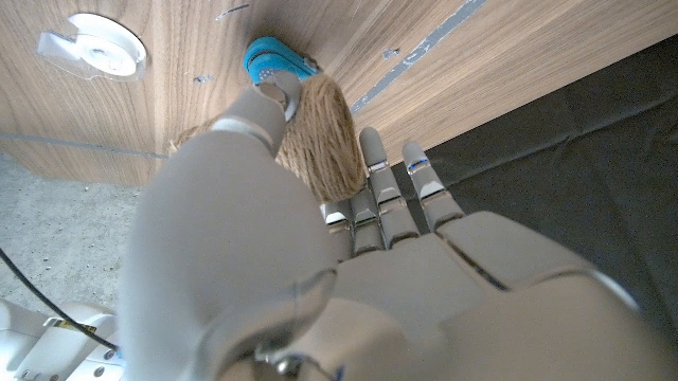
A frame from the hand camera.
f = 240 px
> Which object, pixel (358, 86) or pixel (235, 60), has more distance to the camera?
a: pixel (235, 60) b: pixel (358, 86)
b
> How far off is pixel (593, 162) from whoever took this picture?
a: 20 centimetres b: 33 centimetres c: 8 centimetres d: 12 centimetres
b
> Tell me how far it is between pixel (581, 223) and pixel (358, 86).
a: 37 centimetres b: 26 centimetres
a
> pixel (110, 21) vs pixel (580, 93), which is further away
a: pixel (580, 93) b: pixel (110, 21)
a
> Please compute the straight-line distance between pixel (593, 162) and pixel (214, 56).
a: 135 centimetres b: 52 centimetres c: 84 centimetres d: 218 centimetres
b
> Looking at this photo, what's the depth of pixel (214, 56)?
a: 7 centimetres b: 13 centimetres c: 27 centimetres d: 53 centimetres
c
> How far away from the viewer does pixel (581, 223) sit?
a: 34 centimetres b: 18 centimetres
a
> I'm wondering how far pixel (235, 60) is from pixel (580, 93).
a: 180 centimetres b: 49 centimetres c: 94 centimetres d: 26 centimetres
b
